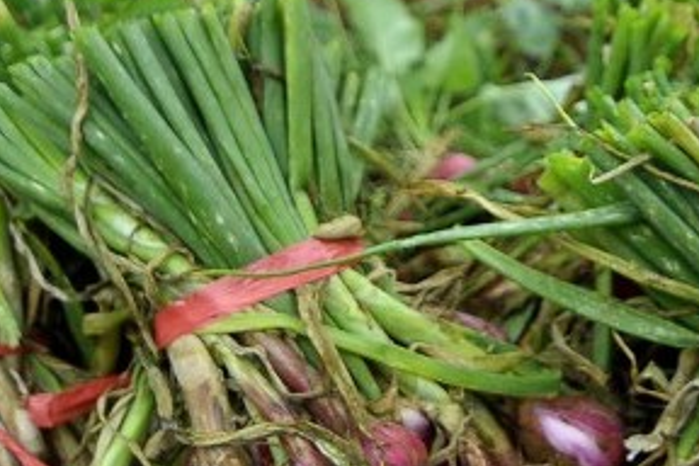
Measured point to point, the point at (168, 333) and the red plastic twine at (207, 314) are 1.3 cm apart.
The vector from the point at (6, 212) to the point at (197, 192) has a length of 7.4 cm.
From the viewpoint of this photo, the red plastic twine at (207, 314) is 35.7 cm away.
